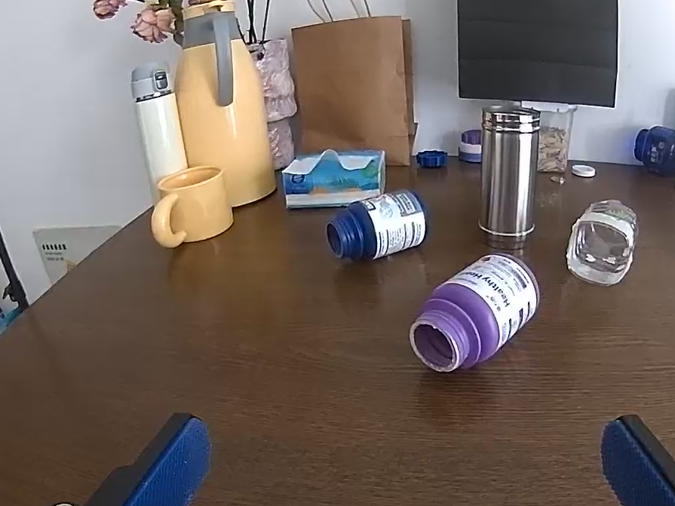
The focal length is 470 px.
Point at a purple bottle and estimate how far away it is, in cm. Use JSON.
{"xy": [479, 309], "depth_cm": 31.1}
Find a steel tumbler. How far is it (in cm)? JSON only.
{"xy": [509, 178], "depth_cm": 46.9}
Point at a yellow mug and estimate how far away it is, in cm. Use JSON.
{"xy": [192, 203], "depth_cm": 52.8}
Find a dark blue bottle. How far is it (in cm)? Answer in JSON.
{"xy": [380, 225], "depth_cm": 45.3}
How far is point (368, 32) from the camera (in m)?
0.690
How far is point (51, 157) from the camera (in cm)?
94.0
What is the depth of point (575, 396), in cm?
30.8
